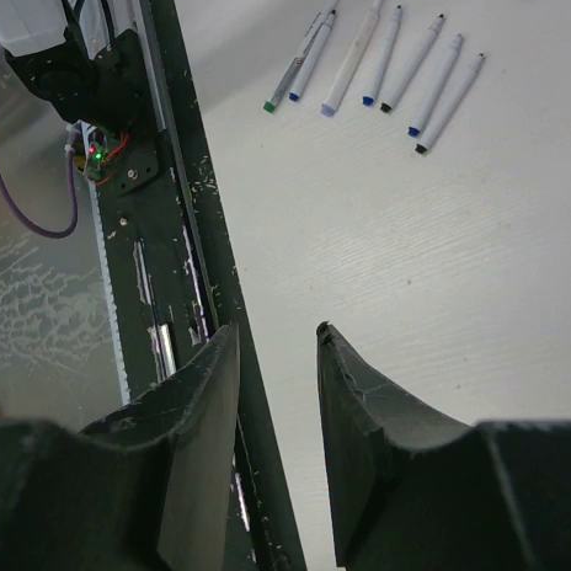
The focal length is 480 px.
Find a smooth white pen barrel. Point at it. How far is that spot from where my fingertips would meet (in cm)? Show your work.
Where the fingertips would meet: at (278, 331), depth ≈ 14.9 cm
Smooth white pen barrel: at (427, 102), depth ≈ 37.4 cm
Ahead = object depth - fingertip depth = 37.4 - 14.9 = 22.5 cm
Right of the fingertips ≈ 11.4 cm
Down from the fingertips ≈ -15.3 cm
Distance = sqrt(ahead^2 + right^2 + down^2) = sqrt(22.5^2 + 11.4^2 + (-15.3)^2) = 29.5 cm
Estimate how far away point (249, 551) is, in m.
0.411
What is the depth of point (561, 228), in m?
0.323
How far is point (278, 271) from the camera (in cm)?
43.2
